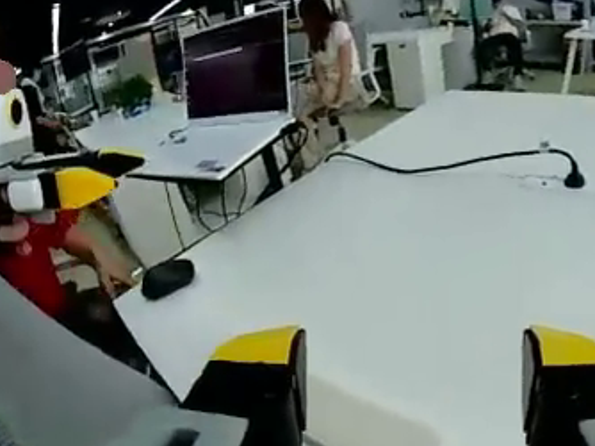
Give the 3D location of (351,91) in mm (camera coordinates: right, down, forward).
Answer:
(348, -882, 2422)

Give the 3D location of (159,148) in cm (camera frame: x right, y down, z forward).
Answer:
(-35.5, -16.8, 89.5)

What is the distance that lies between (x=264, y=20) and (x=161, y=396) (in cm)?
73.6

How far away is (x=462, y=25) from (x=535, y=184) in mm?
4545

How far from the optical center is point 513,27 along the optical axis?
3.697 m

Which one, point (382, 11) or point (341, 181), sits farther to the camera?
point (382, 11)

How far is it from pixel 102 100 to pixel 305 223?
4.022m

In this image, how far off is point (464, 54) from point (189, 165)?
14.402 feet

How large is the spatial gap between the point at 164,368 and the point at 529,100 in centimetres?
110.5

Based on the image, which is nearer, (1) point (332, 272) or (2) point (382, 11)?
(1) point (332, 272)

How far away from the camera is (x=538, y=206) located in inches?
19.08

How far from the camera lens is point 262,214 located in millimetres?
718

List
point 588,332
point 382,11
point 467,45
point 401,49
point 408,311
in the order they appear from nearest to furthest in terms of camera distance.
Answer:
point 588,332
point 408,311
point 401,49
point 467,45
point 382,11

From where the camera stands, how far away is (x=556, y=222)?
17.18 inches

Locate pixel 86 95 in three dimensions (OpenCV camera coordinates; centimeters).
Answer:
(-267.5, -135.2, 389.6)

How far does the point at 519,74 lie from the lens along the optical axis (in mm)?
3806

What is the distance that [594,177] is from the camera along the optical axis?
1.607 ft

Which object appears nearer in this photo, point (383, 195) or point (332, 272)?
point (332, 272)

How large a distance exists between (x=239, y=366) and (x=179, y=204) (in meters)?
2.320

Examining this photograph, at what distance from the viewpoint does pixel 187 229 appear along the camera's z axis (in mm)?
2316

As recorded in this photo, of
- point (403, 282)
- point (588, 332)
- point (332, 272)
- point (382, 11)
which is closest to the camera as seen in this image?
point (588, 332)

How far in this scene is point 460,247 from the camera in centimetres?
47.0

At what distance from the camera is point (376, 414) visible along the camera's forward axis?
0.308 m
